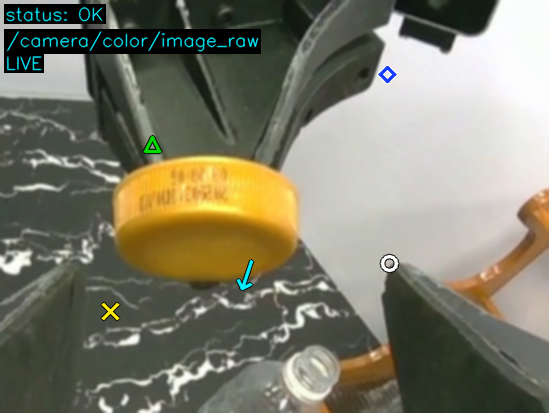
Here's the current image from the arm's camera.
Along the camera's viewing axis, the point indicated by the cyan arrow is thirty inches out.
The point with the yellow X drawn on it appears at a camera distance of twenty-four inches.
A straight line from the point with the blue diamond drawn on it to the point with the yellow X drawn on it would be seventeen inches long.
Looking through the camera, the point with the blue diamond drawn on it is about thirty-one inches away.
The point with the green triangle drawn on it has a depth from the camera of seven inches.
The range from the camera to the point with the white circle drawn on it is thirty-two inches.
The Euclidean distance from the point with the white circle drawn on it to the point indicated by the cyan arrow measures seven inches.
